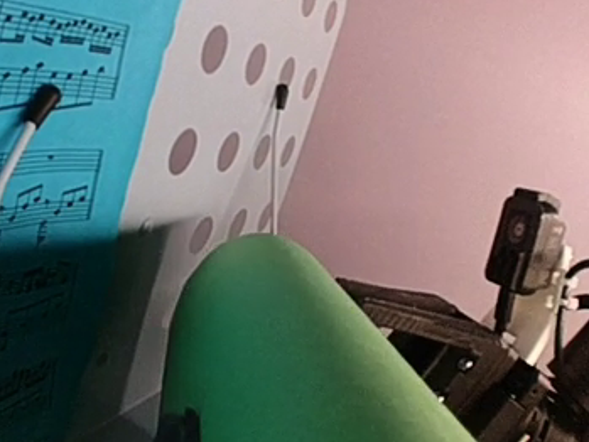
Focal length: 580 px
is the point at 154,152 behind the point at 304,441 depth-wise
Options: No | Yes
Yes
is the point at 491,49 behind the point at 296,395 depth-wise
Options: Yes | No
Yes
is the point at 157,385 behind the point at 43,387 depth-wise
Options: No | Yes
Yes
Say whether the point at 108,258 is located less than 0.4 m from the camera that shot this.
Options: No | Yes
Yes
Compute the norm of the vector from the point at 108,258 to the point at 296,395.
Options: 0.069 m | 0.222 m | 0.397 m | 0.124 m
0.124 m
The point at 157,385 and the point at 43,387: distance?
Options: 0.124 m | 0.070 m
0.124 m
